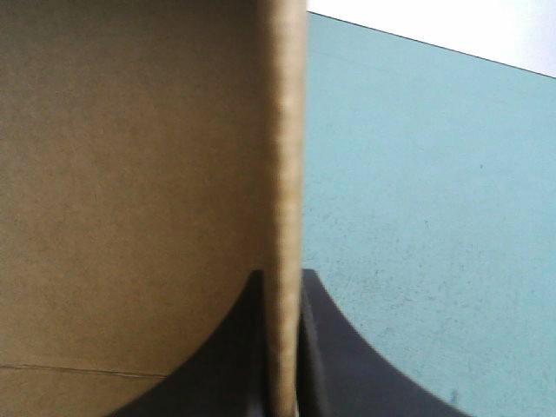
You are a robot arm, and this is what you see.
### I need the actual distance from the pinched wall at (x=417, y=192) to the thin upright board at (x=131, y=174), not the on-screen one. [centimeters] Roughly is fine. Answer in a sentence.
The direct distance between the pinched wall at (x=417, y=192) and the thin upright board at (x=131, y=174) works out to 31 centimeters.

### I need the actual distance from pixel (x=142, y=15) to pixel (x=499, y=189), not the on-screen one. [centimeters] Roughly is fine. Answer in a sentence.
The direct distance between pixel (x=142, y=15) and pixel (x=499, y=189) works out to 38 centimeters.

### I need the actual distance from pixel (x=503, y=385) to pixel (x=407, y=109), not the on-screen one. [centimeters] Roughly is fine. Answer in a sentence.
The direct distance between pixel (x=503, y=385) and pixel (x=407, y=109) works out to 27 centimeters.

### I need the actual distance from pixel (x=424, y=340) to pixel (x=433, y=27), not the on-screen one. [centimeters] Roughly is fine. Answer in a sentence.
The direct distance between pixel (x=424, y=340) and pixel (x=433, y=27) works out to 33 centimeters.

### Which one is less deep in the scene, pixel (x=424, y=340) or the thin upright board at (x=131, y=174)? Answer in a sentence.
Weighing pixel (x=424, y=340) against the thin upright board at (x=131, y=174) for camera distance, the nearer is the thin upright board at (x=131, y=174).

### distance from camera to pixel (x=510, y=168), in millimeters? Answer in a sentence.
From where the picture was taken, pixel (x=510, y=168) is about 434 millimeters away.

